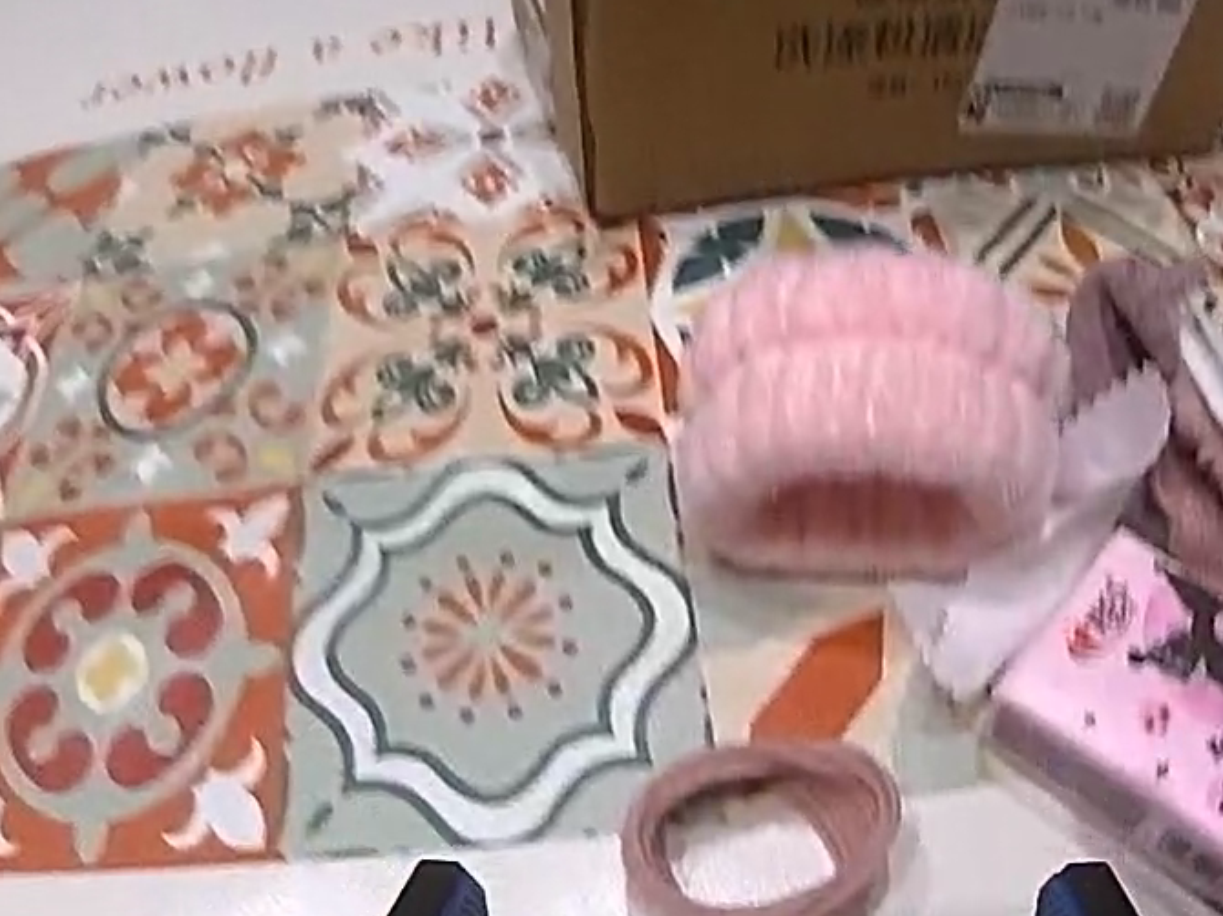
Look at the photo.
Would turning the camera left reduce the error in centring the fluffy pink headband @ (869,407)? no
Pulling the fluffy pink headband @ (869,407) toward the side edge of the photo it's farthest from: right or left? left
